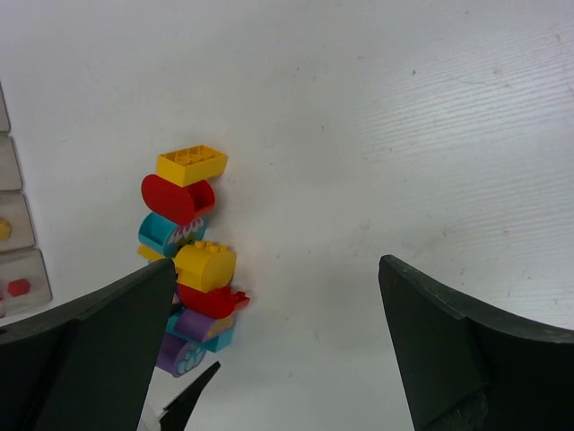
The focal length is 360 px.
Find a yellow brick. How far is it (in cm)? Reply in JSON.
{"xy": [191, 165], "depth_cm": 31.0}
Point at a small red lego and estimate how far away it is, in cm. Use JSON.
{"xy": [17, 287], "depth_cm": 44.7}
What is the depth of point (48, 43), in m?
0.43
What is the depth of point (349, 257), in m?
0.33
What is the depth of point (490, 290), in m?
0.29
